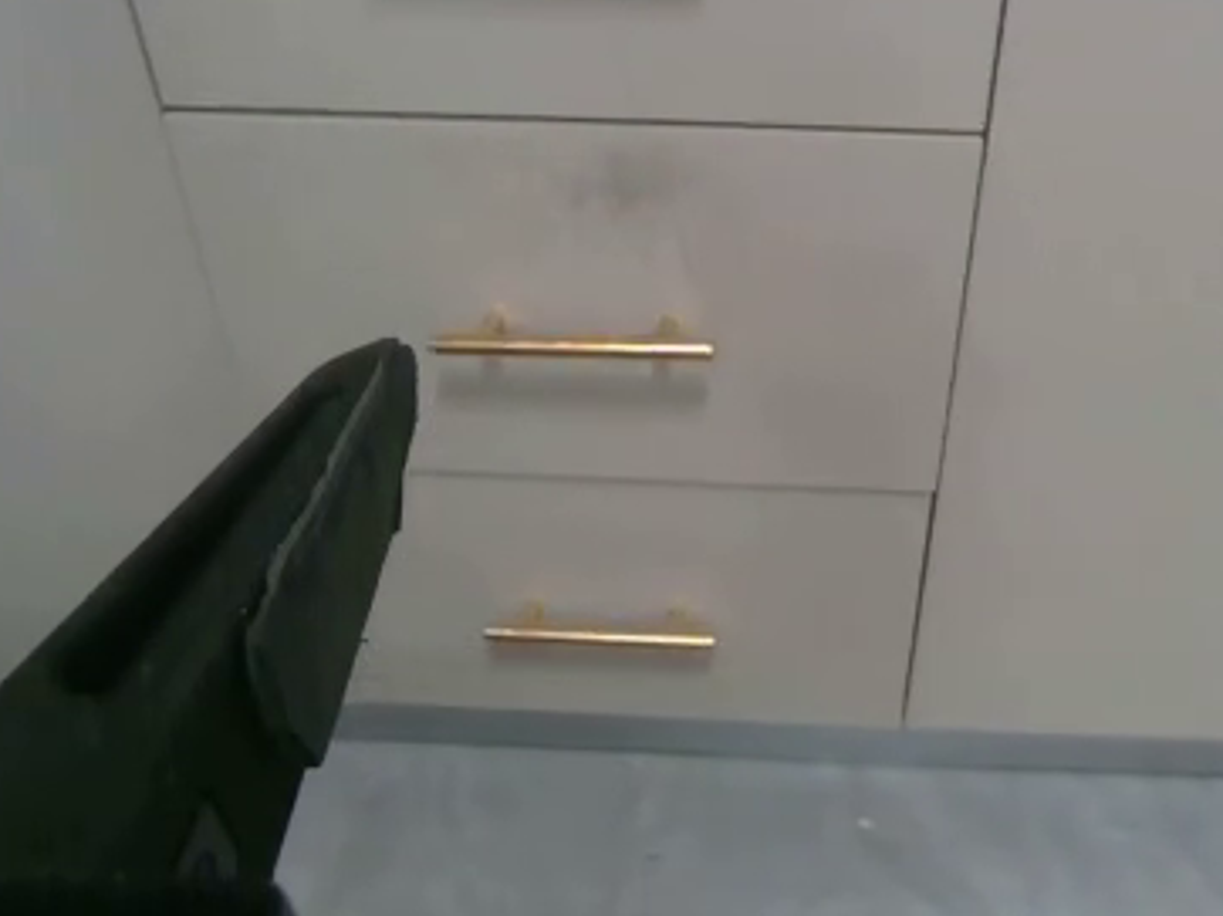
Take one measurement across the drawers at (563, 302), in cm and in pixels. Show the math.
Physical span ≈ 39.4 cm
Endpoints: (216, 292), (955, 314)
Span in pixels = √((955 − 216)² + (314 − 292)²) = 739 px
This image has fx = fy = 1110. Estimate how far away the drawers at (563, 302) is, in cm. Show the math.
Depth = focal length × physical span / span in pixels = 1110 × 39.4 / 739 = 59.2 cm
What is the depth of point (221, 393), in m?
0.635
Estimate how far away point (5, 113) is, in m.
0.534
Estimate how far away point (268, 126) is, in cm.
52.9
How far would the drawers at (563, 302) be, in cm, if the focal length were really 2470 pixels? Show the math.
Depth = focal length × physical span / span in pixels = 2470 × 39.4 / 739 = 131.7 cm
